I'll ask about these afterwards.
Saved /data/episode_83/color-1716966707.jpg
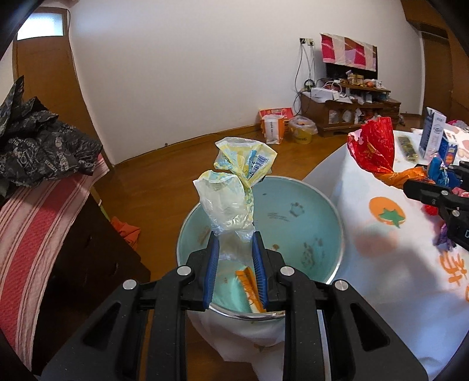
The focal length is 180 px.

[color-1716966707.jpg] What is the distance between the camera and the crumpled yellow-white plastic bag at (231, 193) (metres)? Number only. 0.14
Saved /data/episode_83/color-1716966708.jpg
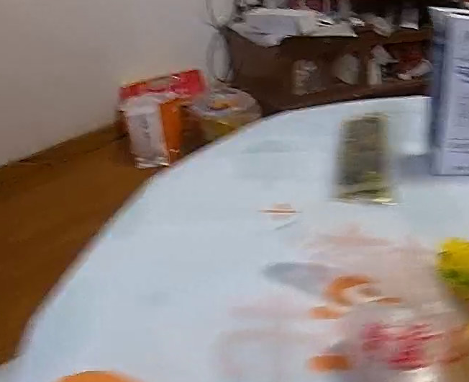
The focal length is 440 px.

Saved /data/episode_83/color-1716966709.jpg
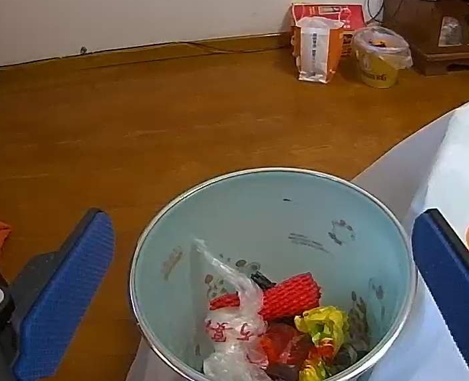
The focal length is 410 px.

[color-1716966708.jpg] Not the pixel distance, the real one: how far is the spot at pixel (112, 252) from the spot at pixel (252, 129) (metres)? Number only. 0.19
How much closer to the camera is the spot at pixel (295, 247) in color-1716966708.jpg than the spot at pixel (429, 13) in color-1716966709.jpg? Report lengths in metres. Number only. 1.28
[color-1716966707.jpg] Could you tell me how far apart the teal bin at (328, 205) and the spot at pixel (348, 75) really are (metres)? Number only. 2.05
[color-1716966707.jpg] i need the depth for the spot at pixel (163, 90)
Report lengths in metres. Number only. 1.52
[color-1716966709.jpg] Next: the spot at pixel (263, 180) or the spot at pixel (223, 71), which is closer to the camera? spot at pixel (263, 180)
